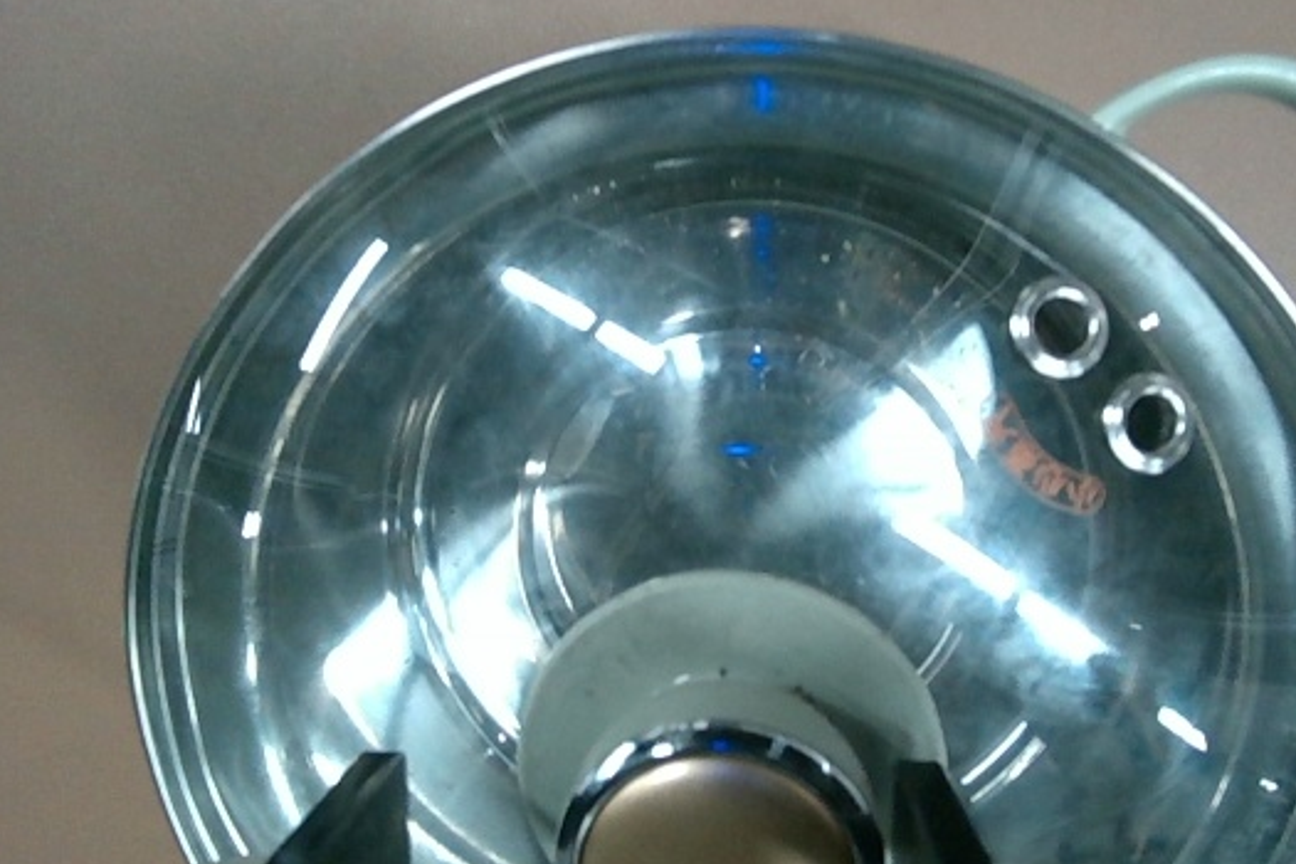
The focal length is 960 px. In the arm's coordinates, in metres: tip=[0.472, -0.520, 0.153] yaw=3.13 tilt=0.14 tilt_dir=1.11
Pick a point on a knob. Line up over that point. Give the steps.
Knob: at (729, 857)
Spot straight below the gripper: (651, 821)
Gap right in the picture ≈ 0.015 m
Gap up in the picture ≈ 0.019 m, after correcting for the viewing angle (in raw pixels, the point is below the landing spot)
Picture right, in the arm's axes = (cos(yaw), sin(yaw)) = (cos(3.13), sin(3.13)) = (-1.000, 0.012)
Picture up, in the arm's axes = (-sin(yaw), cos(yaw)) = (-0.012, -1.000)
Move = gap right · picture right + gap up · picture up = 0.015 · (-1.000, 0.012) + 0.019 · (-0.012, -1.000) = (-0.015, -0.019) m
Goal = tip + move = (0.472, -0.520) + (-0.015, -0.019) = (0.457, -0.539) m
Length of the move = √((-0.015)² + (-0.019)²) = 0.024 m
Already lined up (within 0.02 m)? 0.024 ≥ 0.02, so no
